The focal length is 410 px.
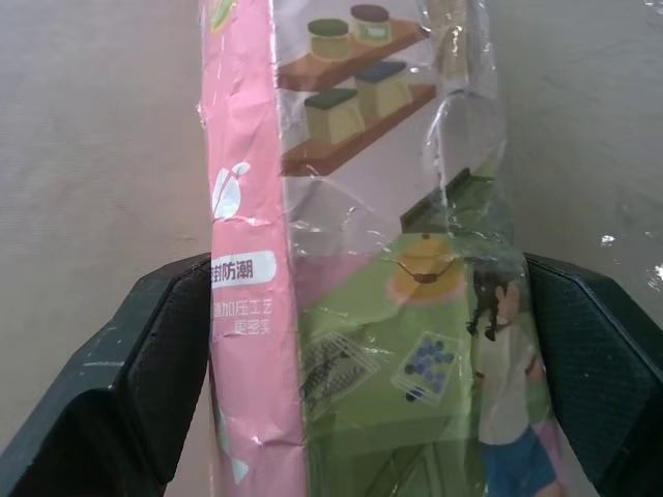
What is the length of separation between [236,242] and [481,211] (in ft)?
0.148

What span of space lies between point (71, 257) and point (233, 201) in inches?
2.35

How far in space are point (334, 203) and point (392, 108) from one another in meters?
0.022

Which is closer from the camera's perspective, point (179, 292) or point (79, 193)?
point (179, 292)

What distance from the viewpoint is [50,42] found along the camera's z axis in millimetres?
119

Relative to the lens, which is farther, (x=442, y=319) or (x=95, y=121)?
(x=95, y=121)

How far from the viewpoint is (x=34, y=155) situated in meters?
0.110

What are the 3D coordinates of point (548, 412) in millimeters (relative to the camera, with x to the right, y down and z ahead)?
(39, 29, 73)

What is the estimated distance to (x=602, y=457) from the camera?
6.7 centimetres

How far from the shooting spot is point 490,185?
0.080 m

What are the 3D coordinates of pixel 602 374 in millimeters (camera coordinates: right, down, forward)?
(44, 20, 66)

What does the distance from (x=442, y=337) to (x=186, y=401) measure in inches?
1.96

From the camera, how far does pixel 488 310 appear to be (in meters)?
0.070

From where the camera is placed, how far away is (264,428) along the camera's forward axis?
6.4cm

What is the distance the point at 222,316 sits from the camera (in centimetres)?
7.2

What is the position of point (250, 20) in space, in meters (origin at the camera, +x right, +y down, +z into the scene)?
(-0.015, -0.043, 0.075)

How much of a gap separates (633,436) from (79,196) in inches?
5.15

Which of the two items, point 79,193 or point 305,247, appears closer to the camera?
point 305,247

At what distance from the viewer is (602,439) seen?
6.7cm

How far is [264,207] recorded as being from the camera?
0.068m
